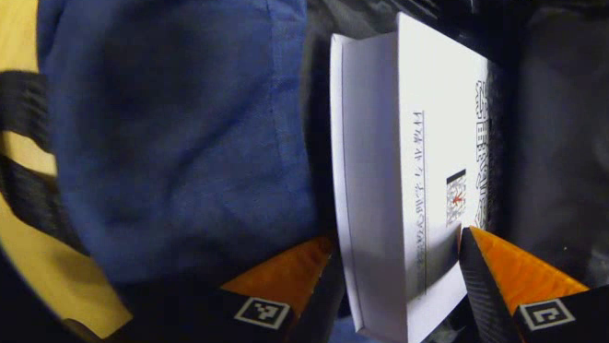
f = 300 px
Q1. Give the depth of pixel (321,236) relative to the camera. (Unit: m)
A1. 0.130 metres.

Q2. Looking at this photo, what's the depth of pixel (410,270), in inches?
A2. 4.0 inches.

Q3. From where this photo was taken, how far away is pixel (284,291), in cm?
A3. 9.4 centimetres.

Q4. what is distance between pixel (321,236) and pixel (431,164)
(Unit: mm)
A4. 62 millimetres.

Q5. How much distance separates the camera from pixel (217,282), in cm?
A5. 10.9 centimetres.

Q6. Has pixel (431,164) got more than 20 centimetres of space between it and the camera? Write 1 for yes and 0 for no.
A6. 0

